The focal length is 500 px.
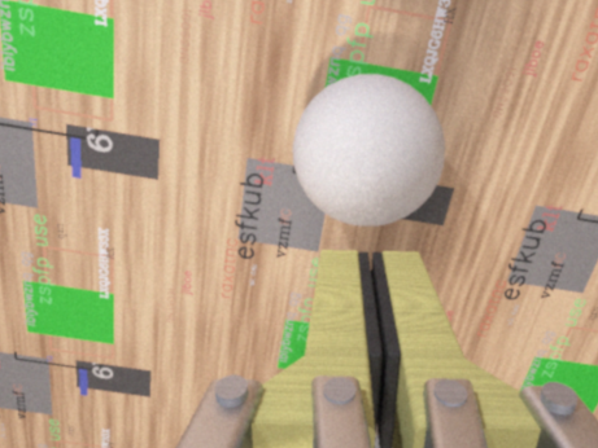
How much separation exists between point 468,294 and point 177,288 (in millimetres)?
189

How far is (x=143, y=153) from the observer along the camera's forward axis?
0.290m

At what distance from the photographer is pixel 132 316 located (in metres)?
0.342

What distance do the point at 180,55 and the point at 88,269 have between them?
153mm

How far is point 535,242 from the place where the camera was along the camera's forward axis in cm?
30.0

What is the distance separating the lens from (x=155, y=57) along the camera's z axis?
0.870 ft

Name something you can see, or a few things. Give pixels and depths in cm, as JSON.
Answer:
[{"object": "ball", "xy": [369, 150], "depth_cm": 20.6}]

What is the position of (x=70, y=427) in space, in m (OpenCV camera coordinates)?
(-0.171, 0.153, 0.392)

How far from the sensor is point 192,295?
33.2cm

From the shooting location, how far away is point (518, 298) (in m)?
0.318

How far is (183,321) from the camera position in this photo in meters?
0.342

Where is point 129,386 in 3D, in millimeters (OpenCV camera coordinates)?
(-121, 116, 370)

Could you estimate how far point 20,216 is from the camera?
1.028 ft
